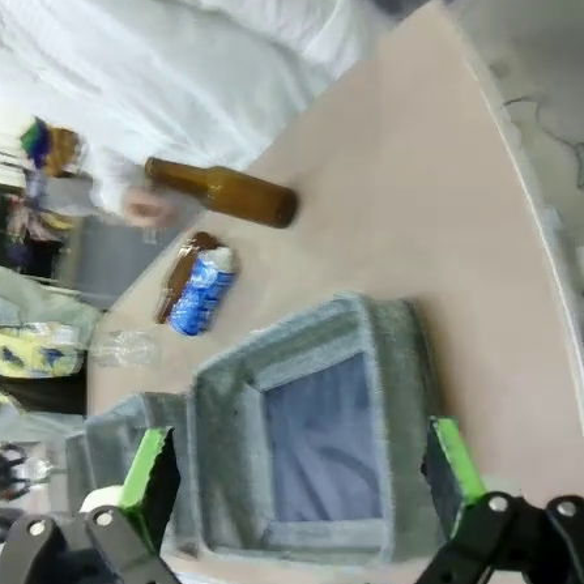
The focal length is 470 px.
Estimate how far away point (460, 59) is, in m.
0.398
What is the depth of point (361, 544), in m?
0.394
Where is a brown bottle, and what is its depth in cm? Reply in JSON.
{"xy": [226, 191], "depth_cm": 51.7}
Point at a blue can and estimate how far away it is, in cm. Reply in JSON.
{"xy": [210, 277], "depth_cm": 64.6}
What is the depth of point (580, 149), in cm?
108.6
